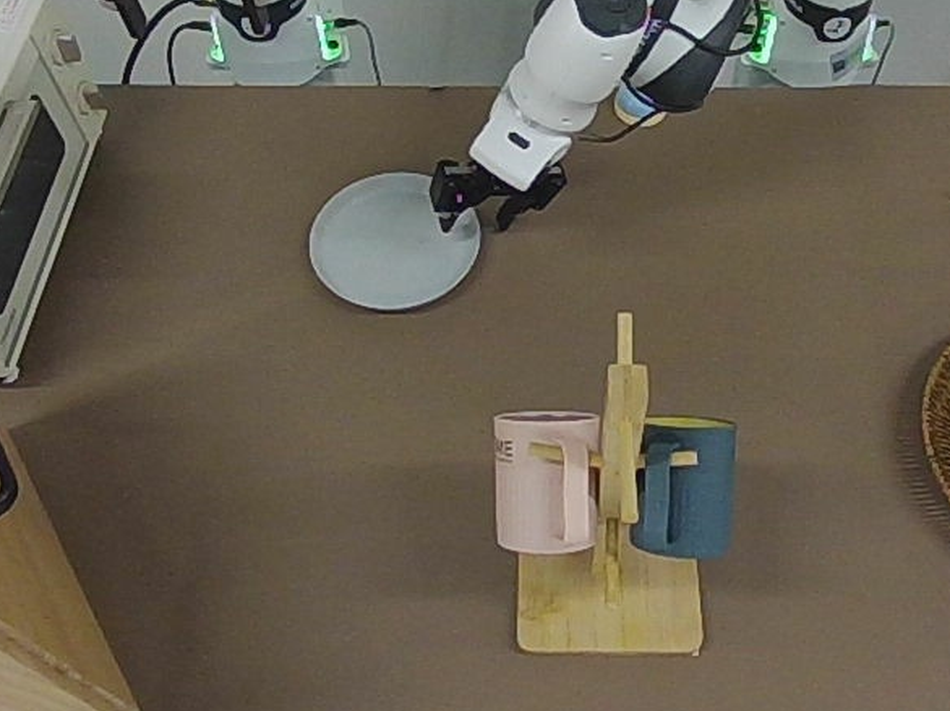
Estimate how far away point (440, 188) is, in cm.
101.0
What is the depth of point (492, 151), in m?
0.90
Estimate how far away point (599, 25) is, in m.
0.83
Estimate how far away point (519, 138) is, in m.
0.91
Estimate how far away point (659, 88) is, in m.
0.94
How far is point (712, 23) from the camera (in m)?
0.92
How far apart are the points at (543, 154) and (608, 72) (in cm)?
10.4
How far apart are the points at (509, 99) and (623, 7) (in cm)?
14.4
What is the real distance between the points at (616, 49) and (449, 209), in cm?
29.2
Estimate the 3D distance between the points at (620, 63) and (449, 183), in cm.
23.1
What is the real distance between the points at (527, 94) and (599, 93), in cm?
6.6
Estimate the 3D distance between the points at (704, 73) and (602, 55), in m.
0.13
